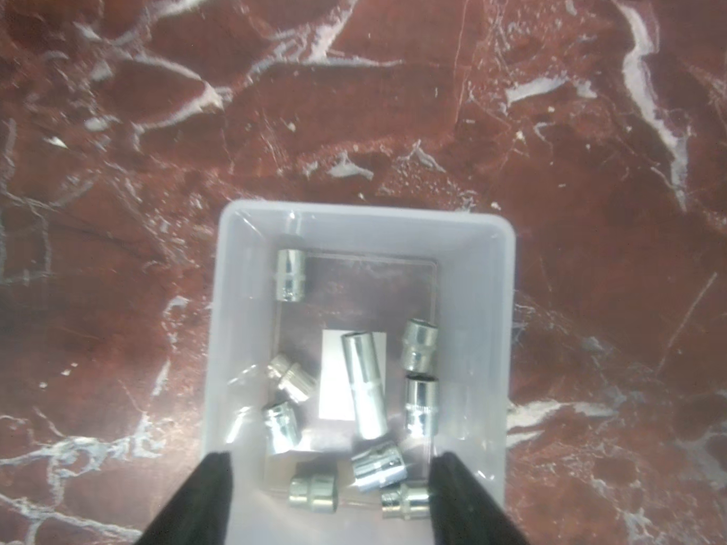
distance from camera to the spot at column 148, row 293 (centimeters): 19.9
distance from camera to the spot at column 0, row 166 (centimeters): 19.9
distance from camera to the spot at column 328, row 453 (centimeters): 19.8
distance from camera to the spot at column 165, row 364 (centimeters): 19.8
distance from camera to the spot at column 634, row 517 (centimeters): 20.5
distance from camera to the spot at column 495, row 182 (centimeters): 21.2
